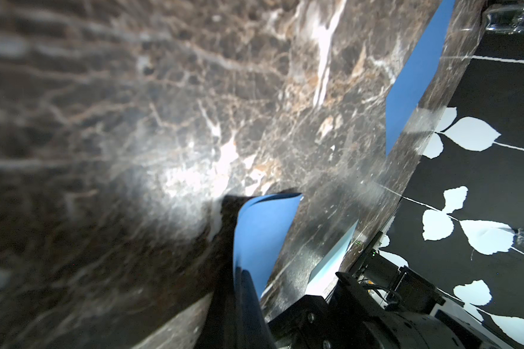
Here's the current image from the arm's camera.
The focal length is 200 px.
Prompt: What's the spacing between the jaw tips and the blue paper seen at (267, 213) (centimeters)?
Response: roughly 3.2 cm

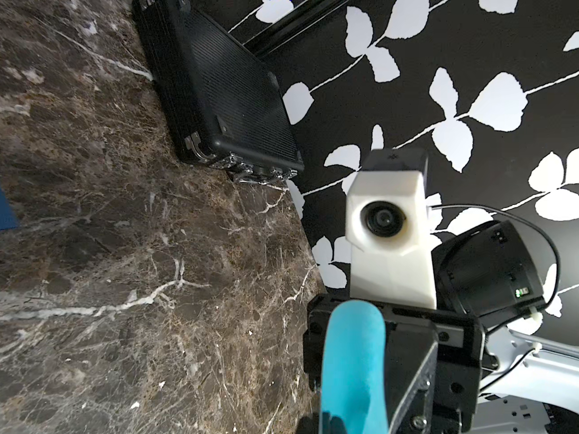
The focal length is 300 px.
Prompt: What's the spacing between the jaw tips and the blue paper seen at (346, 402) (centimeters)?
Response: roughly 1.2 cm

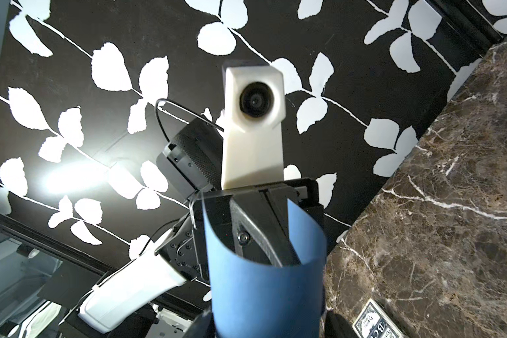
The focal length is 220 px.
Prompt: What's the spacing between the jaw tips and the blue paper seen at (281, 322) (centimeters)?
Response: roughly 2.5 cm

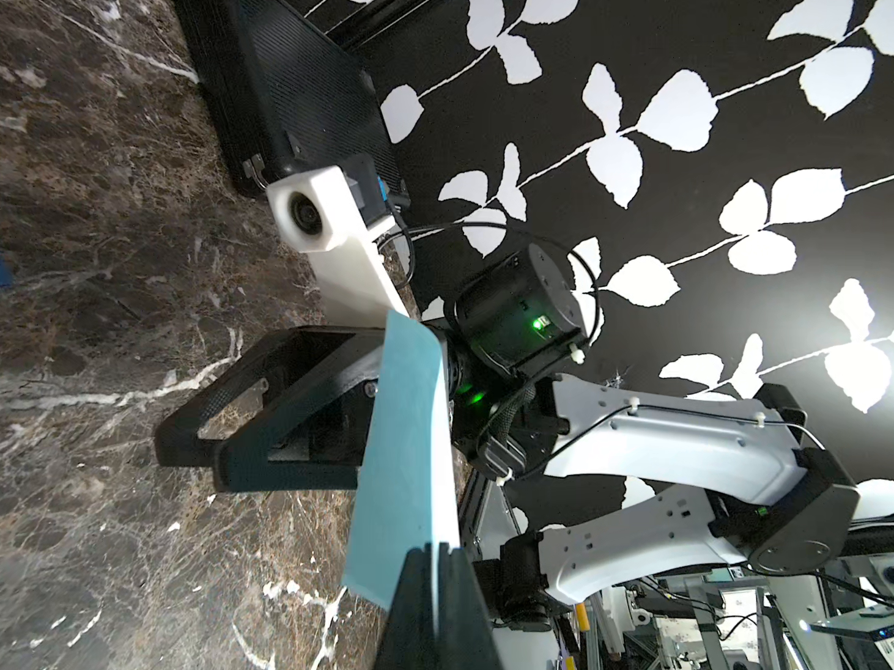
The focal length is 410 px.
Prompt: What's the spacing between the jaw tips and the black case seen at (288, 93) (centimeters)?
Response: roughly 44.3 cm

